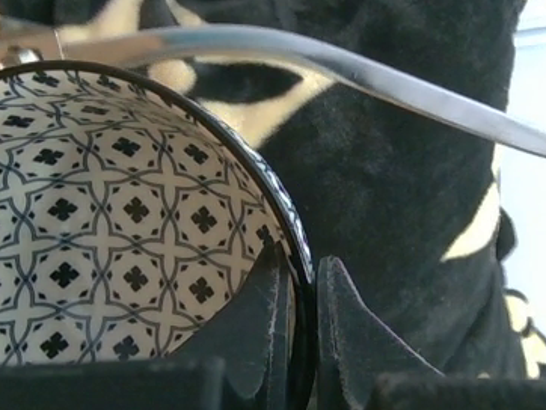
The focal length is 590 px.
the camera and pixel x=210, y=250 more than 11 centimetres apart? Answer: Yes.
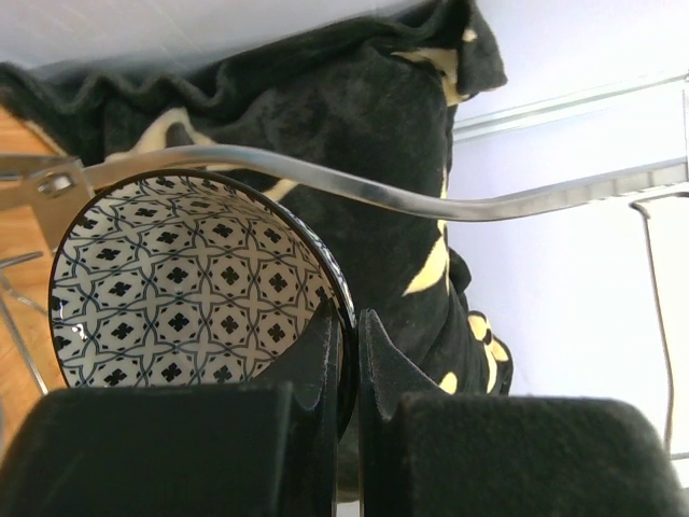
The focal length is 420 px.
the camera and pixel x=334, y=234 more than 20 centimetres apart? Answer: Yes.
